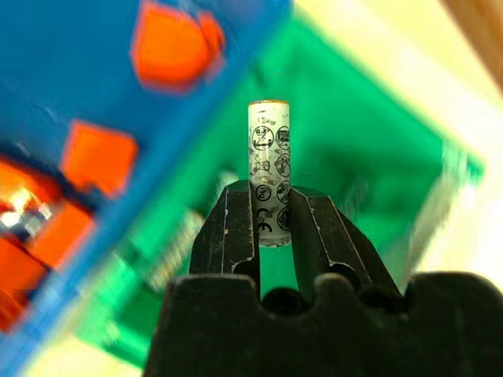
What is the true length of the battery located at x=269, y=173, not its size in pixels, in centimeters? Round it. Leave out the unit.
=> 5
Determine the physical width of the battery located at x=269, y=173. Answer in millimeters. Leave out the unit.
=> 13
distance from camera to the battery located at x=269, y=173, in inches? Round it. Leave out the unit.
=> 4
